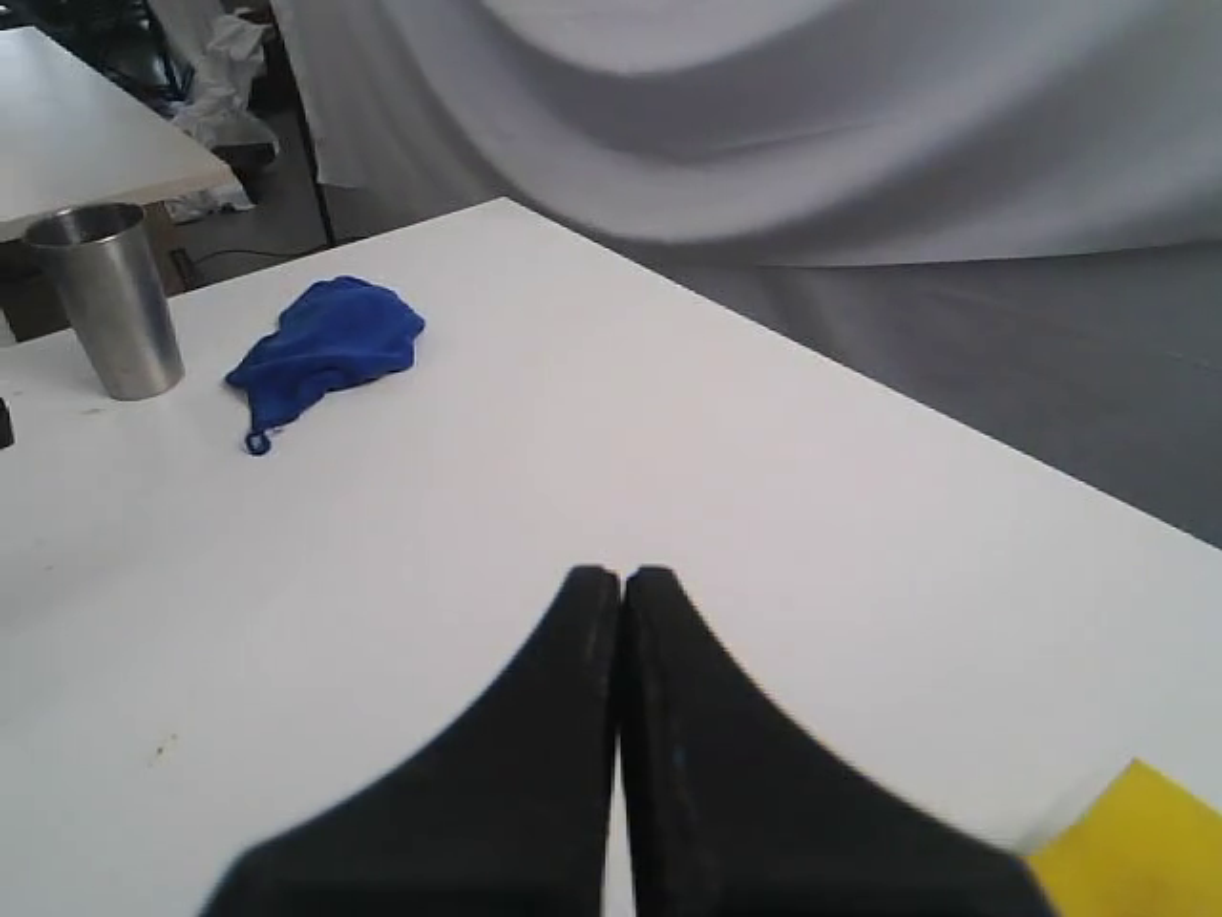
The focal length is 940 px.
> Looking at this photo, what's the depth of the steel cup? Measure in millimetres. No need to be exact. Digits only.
726
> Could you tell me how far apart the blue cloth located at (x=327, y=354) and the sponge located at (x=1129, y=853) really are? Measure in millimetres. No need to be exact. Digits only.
636
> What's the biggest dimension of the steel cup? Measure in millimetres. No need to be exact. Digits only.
157
